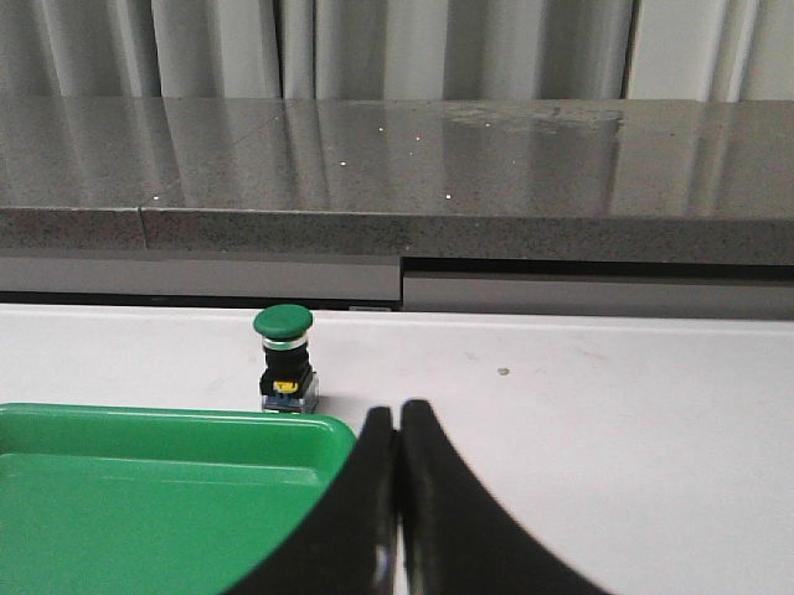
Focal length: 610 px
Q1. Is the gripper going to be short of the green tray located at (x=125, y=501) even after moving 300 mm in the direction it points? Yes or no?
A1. no

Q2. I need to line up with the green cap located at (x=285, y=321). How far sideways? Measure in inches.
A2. 2.9 in to the left or so.

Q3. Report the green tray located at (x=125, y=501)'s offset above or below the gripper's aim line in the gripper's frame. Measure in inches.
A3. Move the gripper 6.7 in down.

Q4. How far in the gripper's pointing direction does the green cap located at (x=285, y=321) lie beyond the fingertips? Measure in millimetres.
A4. Estimated 256 mm.

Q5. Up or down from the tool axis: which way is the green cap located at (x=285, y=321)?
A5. You'd move down.

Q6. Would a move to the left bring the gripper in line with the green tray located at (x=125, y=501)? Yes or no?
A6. yes

